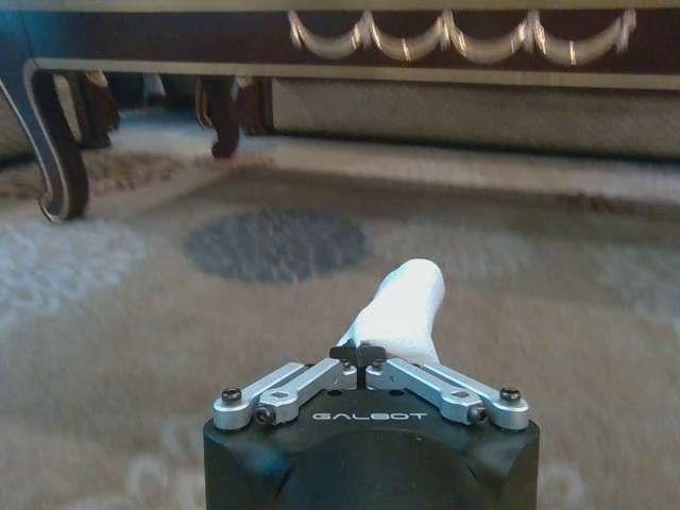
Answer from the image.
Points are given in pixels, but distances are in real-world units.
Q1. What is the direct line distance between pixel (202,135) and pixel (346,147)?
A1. approx. 0.7 m

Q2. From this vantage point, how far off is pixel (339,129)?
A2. approx. 1.8 m

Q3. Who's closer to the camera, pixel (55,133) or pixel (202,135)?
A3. pixel (55,133)

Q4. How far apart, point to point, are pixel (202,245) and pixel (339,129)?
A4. approx. 1.2 m

